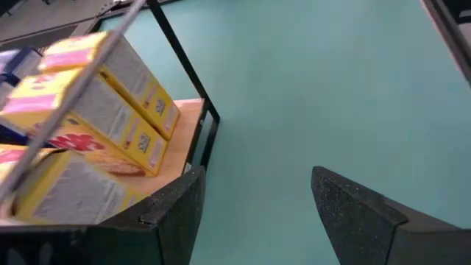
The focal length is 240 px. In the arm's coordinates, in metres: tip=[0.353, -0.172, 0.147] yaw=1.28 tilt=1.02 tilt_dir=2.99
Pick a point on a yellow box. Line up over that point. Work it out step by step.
Yellow box: pixel (69, 194)
Going straight down, the gripper lands at: (285, 246)
Gap right in the image ≈ -0.112 m
Gap up in the image ≈ 0.005 m
Image right, in the arm's axes = (cos(yaw), sin(yaw)) = (cos(1.28), sin(1.28)) = (0.287, 0.958)
Image up, in the arm's axes = (-sin(yaw), cos(yaw)) = (-0.958, 0.287)
Move = gap right * image right + gap up * image up = -0.112 * (0.287, 0.958) + 0.005 * (-0.958, 0.287) = (-0.037, -0.106) m
Goal = tip + move = (0.353, -0.172) + (-0.037, -0.106) = (0.316, -0.278) m
Length of the move = sqrt((-0.037)^2 + (-0.106)^2) = 0.112 m
Lined up before the move (within 0.02 m)? 0.112 >= 0.02, so no
